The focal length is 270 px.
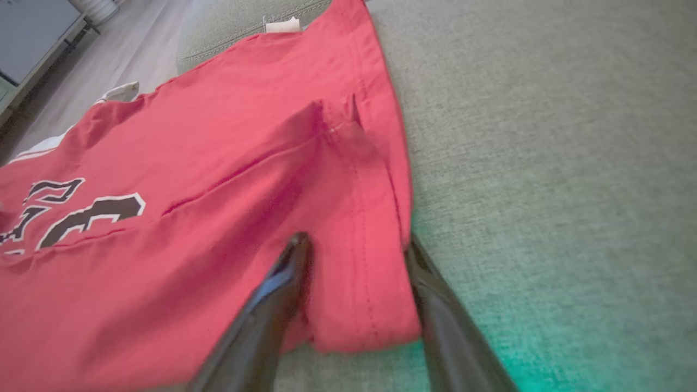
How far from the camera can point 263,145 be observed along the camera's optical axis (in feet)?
0.365

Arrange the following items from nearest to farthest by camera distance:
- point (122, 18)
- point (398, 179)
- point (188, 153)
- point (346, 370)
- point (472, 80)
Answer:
point (346, 370)
point (398, 179)
point (472, 80)
point (188, 153)
point (122, 18)

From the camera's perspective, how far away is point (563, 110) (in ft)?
0.344

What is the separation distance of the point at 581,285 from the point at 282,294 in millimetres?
90

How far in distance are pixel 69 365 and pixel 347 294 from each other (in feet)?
0.354

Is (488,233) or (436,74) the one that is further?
(436,74)

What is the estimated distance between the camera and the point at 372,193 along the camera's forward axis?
104 mm

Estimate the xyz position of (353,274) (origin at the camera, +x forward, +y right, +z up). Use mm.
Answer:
(92, 1, -19)

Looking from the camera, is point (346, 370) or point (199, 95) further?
point (199, 95)

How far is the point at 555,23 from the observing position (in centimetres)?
13.2

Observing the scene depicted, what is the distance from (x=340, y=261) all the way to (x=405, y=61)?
11.9 cm

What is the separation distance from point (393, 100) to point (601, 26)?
109 mm

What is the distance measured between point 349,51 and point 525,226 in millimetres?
140

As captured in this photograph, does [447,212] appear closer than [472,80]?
Yes

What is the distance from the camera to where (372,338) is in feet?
0.265

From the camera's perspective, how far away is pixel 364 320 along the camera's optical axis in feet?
0.271

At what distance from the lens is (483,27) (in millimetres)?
145

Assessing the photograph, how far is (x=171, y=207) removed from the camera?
123 mm

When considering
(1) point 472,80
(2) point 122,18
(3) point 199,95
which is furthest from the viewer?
(2) point 122,18

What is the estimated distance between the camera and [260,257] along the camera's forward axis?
10.5 cm

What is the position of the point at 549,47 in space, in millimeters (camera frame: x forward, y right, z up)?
(124, 95, 81)

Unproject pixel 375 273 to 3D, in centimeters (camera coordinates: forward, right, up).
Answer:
(8.9, 0.9, -1.8)

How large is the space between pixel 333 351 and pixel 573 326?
0.070 metres
